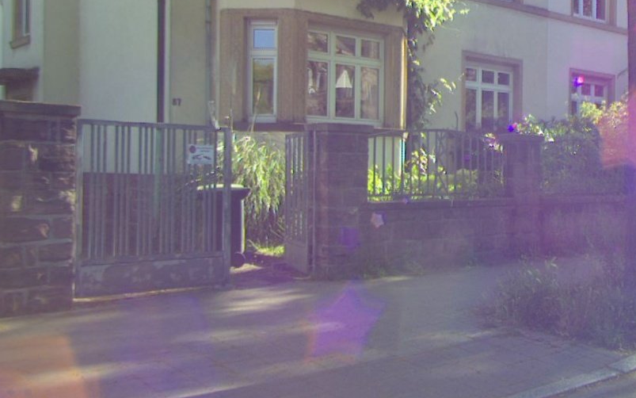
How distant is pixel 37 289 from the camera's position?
7.49 m

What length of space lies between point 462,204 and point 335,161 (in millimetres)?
2197

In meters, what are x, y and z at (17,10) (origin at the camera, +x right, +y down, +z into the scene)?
(-6.51, -4.01, 18.33)

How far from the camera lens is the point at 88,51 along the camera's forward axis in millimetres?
16567

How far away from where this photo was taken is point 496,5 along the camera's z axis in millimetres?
18028

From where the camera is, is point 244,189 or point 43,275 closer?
point 43,275

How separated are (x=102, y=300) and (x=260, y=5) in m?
6.93

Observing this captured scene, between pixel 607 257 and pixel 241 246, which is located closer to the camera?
pixel 607 257

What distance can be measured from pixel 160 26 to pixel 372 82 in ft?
15.2

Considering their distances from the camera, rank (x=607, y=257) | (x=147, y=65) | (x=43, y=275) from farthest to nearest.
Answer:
(x=147, y=65), (x=607, y=257), (x=43, y=275)

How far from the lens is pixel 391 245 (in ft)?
32.4

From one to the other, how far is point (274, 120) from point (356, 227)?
4.41m

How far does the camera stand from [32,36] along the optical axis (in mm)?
17119

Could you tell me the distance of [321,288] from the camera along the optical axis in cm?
854

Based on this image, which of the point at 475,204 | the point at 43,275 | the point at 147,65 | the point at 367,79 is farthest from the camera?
the point at 367,79

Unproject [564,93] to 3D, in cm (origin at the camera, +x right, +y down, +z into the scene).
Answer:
(637, -261, 1959)

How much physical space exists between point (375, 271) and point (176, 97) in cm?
559

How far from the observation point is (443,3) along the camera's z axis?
53.4ft

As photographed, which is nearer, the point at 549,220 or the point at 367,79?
the point at 549,220

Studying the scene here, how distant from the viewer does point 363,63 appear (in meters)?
14.5

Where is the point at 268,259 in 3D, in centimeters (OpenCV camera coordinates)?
(-64, 79, 1109)

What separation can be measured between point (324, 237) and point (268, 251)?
6.21ft

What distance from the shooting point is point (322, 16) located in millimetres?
13699
